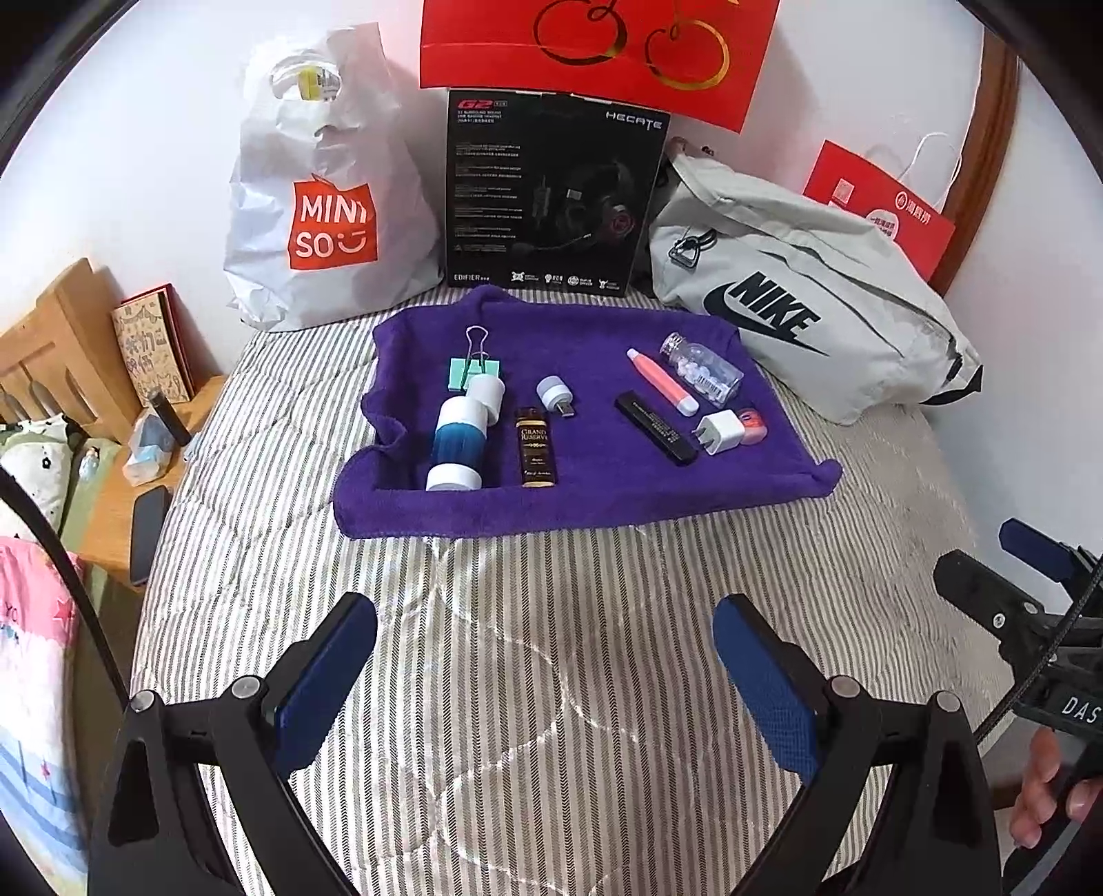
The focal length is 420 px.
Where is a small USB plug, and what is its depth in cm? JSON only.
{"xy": [555, 396], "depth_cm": 31.9}
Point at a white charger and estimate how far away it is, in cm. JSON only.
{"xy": [720, 433], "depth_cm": 31.2}
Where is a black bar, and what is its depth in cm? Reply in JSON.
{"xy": [655, 427], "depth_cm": 32.5}
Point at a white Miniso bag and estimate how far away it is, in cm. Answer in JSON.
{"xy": [317, 200], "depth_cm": 26.0}
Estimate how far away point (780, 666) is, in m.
0.07
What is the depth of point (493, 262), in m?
0.41
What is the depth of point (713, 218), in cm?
35.3
